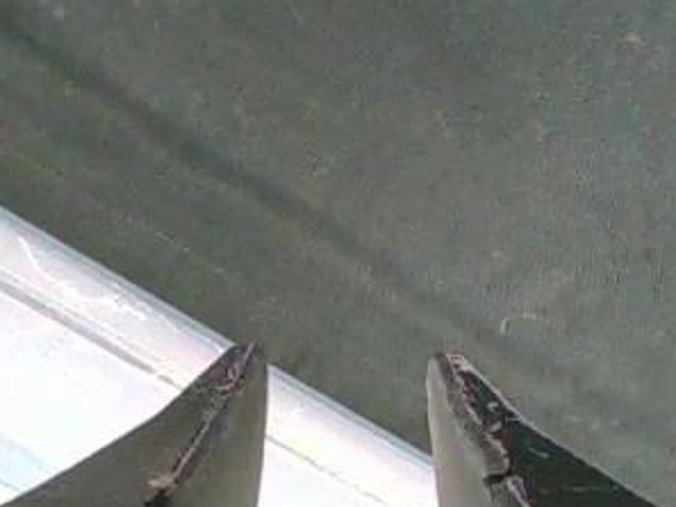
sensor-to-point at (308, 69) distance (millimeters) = 190
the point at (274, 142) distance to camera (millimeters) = 203
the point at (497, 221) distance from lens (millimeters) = 202
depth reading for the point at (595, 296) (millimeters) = 209
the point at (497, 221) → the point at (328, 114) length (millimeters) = 45
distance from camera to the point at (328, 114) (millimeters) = 195
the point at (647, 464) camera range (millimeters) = 240
